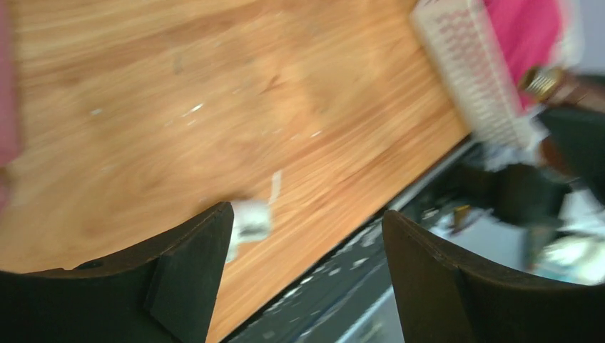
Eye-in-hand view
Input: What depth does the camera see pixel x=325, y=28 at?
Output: Looks like 31.3 cm.
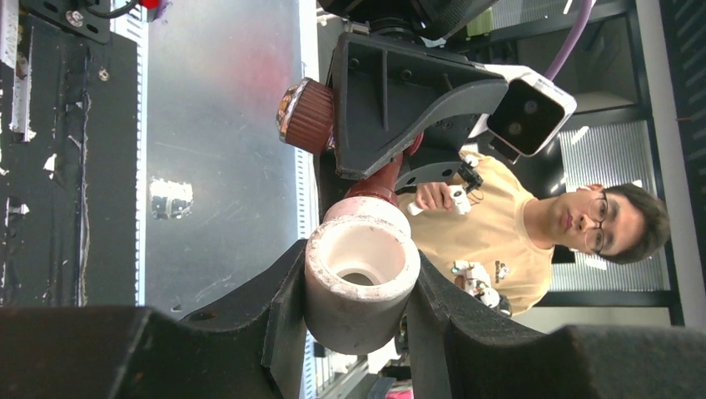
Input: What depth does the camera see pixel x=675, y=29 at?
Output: Looks like 322.4 cm.
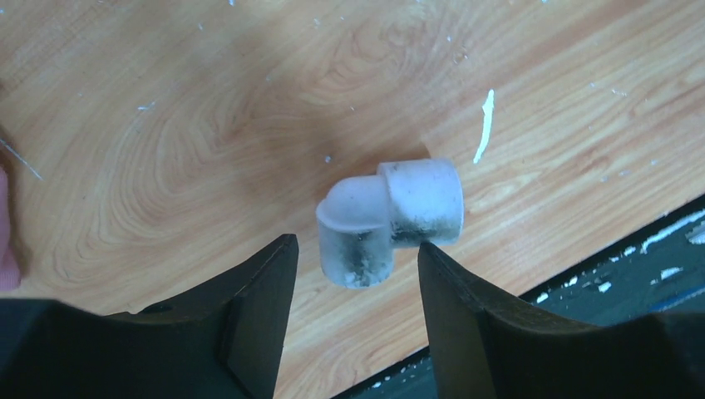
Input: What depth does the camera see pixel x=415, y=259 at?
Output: Looks like 19.3 cm.
